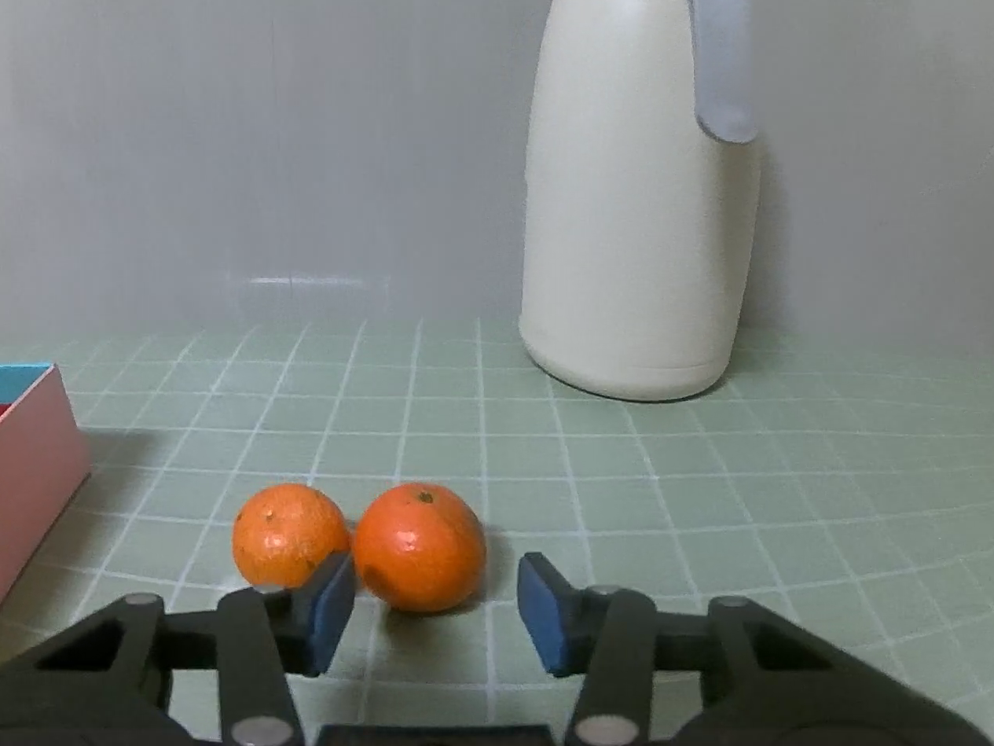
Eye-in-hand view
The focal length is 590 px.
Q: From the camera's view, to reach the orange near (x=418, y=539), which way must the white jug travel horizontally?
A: left
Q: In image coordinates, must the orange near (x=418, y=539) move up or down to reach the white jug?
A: up
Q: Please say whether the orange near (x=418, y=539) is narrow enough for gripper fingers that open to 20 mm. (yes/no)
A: no
